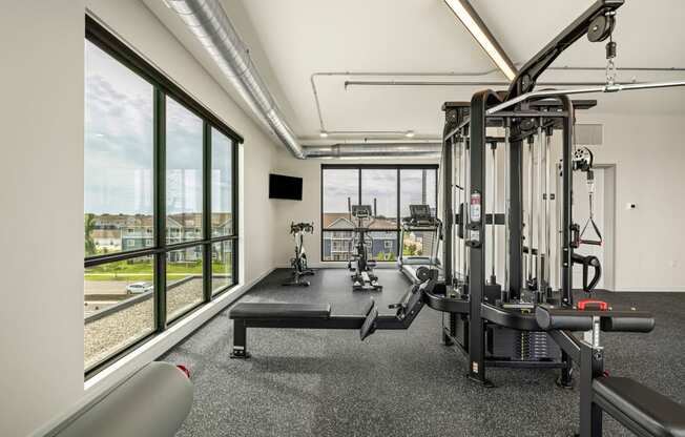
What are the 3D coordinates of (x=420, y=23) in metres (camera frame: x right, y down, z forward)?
(0.71, -1.76, 2.88)

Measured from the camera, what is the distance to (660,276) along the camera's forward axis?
537 centimetres

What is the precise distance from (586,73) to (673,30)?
884 mm

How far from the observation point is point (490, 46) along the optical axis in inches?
122

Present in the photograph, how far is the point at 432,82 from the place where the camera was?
4113mm

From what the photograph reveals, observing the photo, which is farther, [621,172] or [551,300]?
[621,172]

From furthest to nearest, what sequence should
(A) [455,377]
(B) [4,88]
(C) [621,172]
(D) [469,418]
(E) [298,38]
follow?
(C) [621,172]
(E) [298,38]
(A) [455,377]
(D) [469,418]
(B) [4,88]

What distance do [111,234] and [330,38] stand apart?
2610 mm

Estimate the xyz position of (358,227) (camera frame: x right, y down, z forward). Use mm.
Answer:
(334, 183, 6508)

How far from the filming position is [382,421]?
1.96m

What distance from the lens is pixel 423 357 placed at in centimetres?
286

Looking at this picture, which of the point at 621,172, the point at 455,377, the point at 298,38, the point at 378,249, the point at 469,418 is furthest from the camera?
the point at 378,249

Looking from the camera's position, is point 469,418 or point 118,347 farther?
point 118,347

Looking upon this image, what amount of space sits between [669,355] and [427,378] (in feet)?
7.87

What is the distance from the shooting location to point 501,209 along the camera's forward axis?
4672 mm

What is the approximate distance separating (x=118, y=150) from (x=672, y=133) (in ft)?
26.3

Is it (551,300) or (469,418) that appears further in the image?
(551,300)

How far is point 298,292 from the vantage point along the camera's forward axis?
17.5 feet

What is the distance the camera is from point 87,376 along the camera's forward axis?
2.17 metres

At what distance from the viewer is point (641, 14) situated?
2.74m

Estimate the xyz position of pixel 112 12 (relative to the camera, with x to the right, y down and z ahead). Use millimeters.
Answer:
(-1615, -1453, 2234)

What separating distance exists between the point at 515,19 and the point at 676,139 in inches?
194

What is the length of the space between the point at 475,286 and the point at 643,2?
2.71 metres
